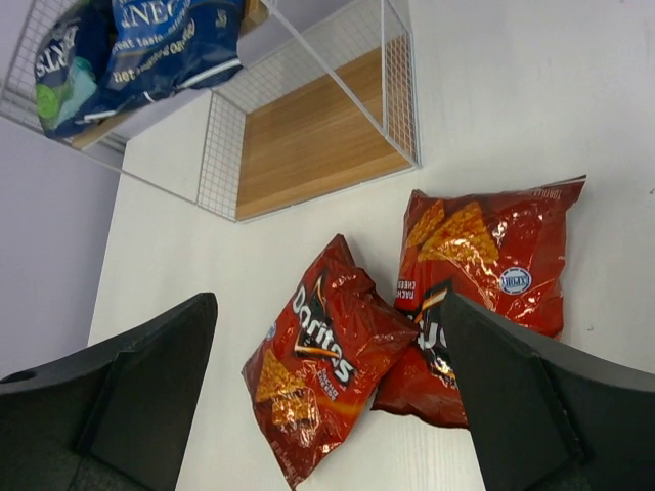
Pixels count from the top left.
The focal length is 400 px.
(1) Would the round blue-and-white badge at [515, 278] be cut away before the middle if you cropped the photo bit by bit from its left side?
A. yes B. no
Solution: B.
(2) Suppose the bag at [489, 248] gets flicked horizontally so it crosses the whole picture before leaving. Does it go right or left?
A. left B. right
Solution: A.
